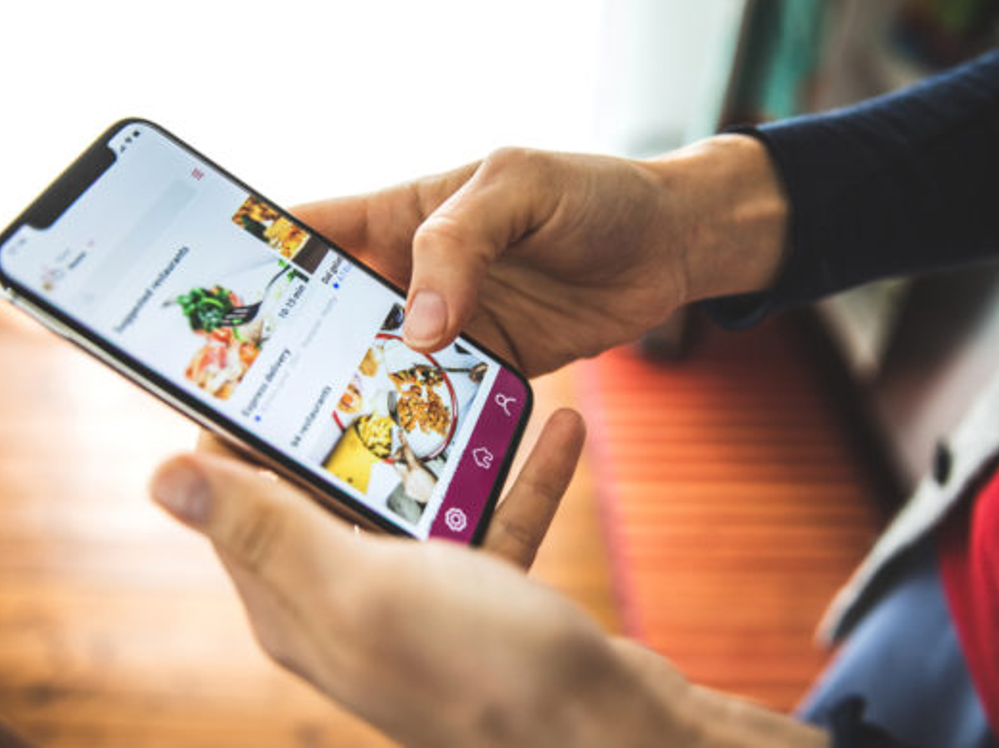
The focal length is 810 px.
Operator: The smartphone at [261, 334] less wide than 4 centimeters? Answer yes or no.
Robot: No
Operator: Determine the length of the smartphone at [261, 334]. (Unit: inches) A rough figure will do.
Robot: 6 inches
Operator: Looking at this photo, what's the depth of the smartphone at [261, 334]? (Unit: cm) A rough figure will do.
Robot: 21 centimeters
